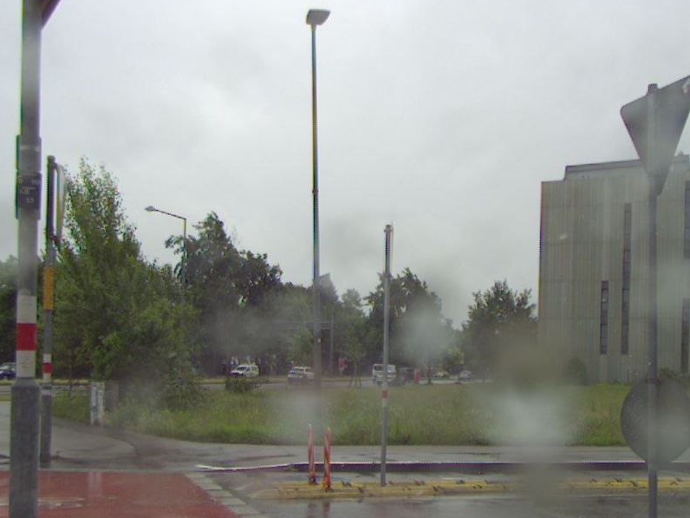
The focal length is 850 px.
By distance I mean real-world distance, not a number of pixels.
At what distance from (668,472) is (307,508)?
5418mm

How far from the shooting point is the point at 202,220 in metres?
52.5

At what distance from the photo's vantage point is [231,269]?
169ft

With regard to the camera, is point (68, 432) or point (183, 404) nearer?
point (68, 432)

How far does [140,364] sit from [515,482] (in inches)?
512

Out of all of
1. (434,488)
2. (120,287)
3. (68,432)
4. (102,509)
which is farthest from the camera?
(120,287)

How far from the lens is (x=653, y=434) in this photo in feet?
19.8

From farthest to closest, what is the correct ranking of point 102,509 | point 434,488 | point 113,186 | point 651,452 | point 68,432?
point 113,186 > point 102,509 > point 434,488 > point 651,452 > point 68,432

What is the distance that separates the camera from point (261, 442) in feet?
51.9

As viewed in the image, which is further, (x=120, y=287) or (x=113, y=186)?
(x=113, y=186)

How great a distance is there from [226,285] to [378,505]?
39.9 metres

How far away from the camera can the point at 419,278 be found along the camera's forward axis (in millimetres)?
79488

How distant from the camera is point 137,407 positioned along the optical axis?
17.6 metres

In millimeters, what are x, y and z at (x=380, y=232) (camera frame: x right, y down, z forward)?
(430, -302, 10847)

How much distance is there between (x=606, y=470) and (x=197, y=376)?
15.0 m

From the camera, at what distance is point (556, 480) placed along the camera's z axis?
36.3 ft

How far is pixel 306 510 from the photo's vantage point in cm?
1043

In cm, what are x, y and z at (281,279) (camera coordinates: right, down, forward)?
(-403, 125, 5355)

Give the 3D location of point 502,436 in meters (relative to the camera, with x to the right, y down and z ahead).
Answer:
(3.06, 3.32, 16.53)

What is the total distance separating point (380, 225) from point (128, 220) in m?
12.5

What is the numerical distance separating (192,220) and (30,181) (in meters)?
48.1

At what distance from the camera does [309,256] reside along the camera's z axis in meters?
17.2

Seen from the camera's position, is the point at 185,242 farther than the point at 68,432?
Yes
